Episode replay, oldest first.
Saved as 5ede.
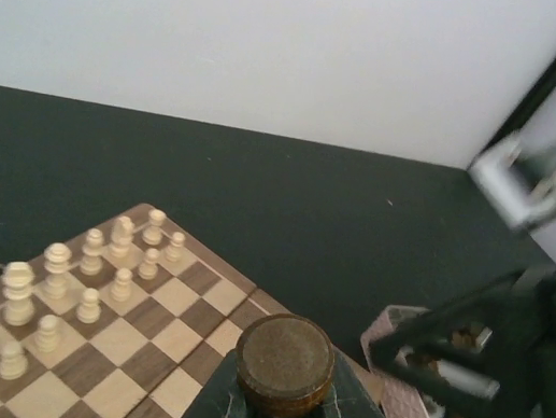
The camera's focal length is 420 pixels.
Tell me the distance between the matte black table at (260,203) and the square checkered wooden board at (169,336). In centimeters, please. 24.7
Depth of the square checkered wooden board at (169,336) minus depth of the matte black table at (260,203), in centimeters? -21.5
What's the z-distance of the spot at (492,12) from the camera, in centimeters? 68.7
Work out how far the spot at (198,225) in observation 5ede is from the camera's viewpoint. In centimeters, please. 46.3
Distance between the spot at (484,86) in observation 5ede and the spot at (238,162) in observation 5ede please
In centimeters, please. 51.3
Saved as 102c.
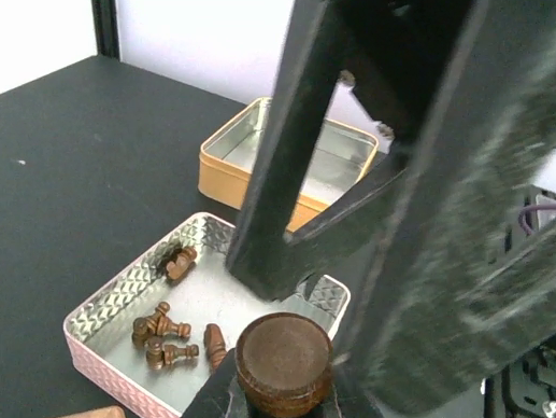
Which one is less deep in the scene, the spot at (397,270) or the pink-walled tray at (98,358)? spot at (397,270)
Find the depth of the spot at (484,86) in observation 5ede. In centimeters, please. 79.0
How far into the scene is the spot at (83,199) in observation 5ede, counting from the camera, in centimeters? 43.1
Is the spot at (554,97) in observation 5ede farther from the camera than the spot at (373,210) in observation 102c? yep
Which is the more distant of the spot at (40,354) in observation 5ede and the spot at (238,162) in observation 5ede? spot at (238,162) in observation 5ede
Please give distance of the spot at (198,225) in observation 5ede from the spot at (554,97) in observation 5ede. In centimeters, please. 74.4
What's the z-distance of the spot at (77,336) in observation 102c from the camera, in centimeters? 32.7
